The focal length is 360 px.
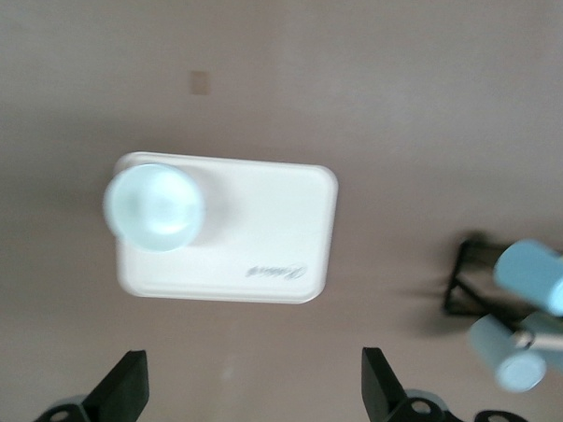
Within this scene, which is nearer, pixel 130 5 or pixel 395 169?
pixel 130 5

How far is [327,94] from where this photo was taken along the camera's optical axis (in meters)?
0.499

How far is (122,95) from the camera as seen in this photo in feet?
1.563

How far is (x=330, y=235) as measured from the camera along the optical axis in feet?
1.833

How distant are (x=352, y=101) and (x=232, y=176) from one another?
197 mm

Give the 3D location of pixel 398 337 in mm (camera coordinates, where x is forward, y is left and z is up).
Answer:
(623, -203, -220)

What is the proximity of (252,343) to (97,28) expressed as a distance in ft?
1.664

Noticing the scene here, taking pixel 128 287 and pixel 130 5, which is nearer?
pixel 130 5

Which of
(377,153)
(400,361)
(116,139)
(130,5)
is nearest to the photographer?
(130,5)

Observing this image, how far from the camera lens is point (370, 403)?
0.134 metres

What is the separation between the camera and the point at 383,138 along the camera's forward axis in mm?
523

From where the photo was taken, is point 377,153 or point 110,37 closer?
point 110,37

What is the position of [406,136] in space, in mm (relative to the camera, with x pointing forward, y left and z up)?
(525, -181, 107)

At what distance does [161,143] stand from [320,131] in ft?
0.729

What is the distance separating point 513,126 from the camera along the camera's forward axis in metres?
0.535

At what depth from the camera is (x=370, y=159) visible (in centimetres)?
53.0

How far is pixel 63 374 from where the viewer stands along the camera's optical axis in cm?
58.7

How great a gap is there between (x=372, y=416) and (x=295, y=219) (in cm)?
41.7

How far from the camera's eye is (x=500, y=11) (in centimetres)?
48.8

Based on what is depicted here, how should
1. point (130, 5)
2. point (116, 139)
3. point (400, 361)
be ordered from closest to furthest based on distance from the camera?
point (130, 5)
point (116, 139)
point (400, 361)

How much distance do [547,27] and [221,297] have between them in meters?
0.604

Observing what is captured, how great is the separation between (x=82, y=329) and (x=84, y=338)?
0.018 m

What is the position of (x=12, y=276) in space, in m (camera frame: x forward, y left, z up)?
(0.533, 0.403, -0.099)
